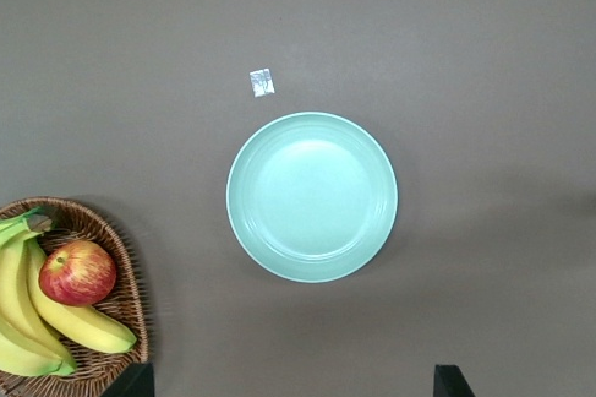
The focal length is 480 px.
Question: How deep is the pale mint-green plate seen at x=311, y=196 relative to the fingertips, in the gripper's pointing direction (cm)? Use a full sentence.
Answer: The forward offset of the pale mint-green plate seen at x=311, y=196 from the gripper's fingertips along the approach axis is 40.6 cm.

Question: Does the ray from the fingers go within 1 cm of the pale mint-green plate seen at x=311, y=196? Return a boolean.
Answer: false

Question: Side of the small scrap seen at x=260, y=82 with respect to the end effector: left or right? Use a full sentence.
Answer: To center on the small scrap seen at x=260, y=82, the arm must translate left.

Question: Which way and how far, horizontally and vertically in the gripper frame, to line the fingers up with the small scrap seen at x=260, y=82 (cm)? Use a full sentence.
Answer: The alignment correction needed for the small scrap seen at x=260, y=82 in the gripper frame is 6.8 cm left and 16.0 cm up.

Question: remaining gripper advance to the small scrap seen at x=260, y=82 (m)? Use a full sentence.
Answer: The forward distance from the fingertips along the gripper's axis to the small scrap seen at x=260, y=82 is 0.412 m.

